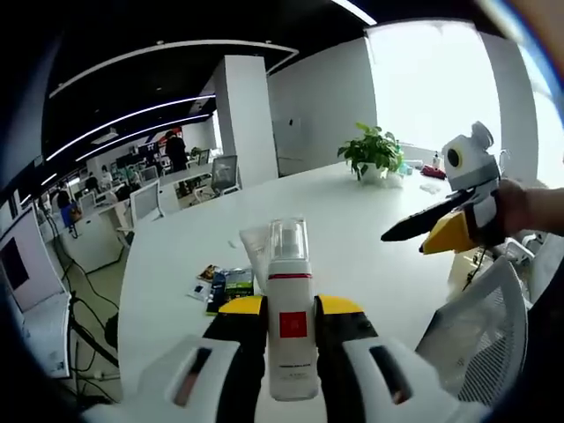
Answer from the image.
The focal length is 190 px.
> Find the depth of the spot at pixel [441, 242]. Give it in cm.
Approximately 9.7 cm.
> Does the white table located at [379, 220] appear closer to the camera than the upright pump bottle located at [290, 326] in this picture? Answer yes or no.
No.
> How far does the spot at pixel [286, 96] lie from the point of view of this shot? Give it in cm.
Approximately 322.6 cm.
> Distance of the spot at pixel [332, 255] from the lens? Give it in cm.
Approximately 49.7 cm.
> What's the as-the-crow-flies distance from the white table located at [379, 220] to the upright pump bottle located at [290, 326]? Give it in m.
Approximately 0.643 m.
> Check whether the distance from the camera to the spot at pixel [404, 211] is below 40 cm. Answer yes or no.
No.
